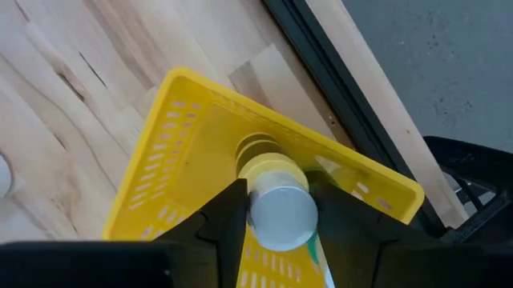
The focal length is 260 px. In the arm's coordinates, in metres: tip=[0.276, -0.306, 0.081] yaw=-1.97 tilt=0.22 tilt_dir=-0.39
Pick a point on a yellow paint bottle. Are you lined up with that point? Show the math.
Yellow paint bottle: at (276, 203)
Where the gripper would land: (281, 190)
Gap right in the image ≈ -0.004 m
Gap up in the image ≈ 0.001 m
Image right, in the arm's axes = (cos(yaw), sin(yaw)) = (cos(-1.97), sin(-1.97)) = (-0.389, -0.921)
Image up, in the arm's axes = (-sin(yaw), cos(yaw)) = (0.921, -0.389)
Move = gap right × image right + gap up × image up = -0.004 × (-0.389, -0.921) + 0.001 × (0.921, -0.389) = (0.002, 0.003) m
New position = tip + move = (0.276, -0.306) + (0.002, 0.003) = (0.278, -0.303) m
Length of the move = √(0.002² + 0.003²) = 0.004 m
Lined up (within 0.02 m)? 0.004 < 0.02, so yes
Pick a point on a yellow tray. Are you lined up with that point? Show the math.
Yellow tray: at (161, 152)
Where the gripper would land: (281, 190)
Gap right in the image ≈ -0.069 m
Gap up in the image ≈ 0.008 m
Image right, in the arm's axes = (cos(yaw), sin(yaw)) = (cos(-1.97), sin(-1.97)) = (-0.389, -0.921)
Image up, in the arm's axes = (-sin(yaw), cos(yaw)) = (0.921, -0.389)
Move = gap right × image right + gap up × image up = -0.069 × (-0.389, -0.921) + 0.008 × (0.921, -0.389) = (0.034, 0.060) m
New position = tip + move = (0.276, -0.306) + (0.034, 0.060) = (0.310, -0.246) m
Length of the move = √(0.034² + 0.060²) = 0.069 m
Lined up (within 0.02 m)? 0.069 ≥ 0.02, so no
